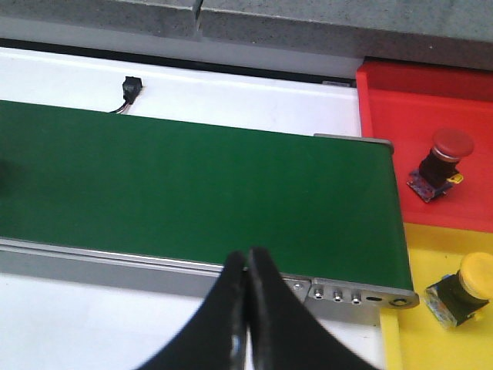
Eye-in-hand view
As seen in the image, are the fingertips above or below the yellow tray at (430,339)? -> In the image, the fingertips are above the yellow tray at (430,339).
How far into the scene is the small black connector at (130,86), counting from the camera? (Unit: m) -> The small black connector at (130,86) sits 0.495 metres from the camera.
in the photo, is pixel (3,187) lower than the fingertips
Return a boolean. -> False.
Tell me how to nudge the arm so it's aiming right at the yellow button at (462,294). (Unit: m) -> Aligning the claw with the yellow button at (462,294) in the tool frame takes 0.167 metres right and 0.121 metres down.
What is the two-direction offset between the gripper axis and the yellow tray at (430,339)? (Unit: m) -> To line the gripper up with the yellow tray at (430,339) in its own frame, it should move 0.155 metres right and 0.174 metres down.
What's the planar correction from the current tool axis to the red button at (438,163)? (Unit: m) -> Aligning the claw with the red button at (438,163) in the end effector's frame takes 0.188 metres right and 0.050 metres down.
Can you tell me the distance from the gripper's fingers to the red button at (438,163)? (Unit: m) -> The gap from the gripper tips to the red button at (438,163) is around 0.326 metres.
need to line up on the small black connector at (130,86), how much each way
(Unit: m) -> Depth aside, aligning with the small black connector at (130,86) needs a move of 0.154 metres left and 0.006 metres up.
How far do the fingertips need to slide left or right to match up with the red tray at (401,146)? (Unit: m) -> The lateral move that lines the hand up with the red tray at (401,146) is 0.187 metres right.
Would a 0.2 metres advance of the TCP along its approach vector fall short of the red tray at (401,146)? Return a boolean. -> True
